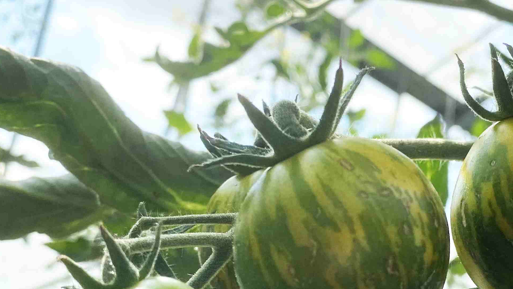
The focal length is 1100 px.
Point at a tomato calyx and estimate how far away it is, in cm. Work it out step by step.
Position in the image: (279, 130)
Opposite edges: (189, 169), (370, 69)
Size in pixels = √((370 − 189)² + (169 − 69)²) = 207 px
Actual size ≈ 5.0 cm
Depth = focal length × actual size / size in pixels = 1100 × 5.0 / 207 = 26.6 cm
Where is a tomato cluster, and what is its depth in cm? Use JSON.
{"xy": [321, 285], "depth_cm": 24.7}
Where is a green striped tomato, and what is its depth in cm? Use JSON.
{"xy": [341, 246], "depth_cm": 24.6}
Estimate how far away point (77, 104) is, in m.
0.328
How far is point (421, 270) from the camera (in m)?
0.253
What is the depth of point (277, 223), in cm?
24.9
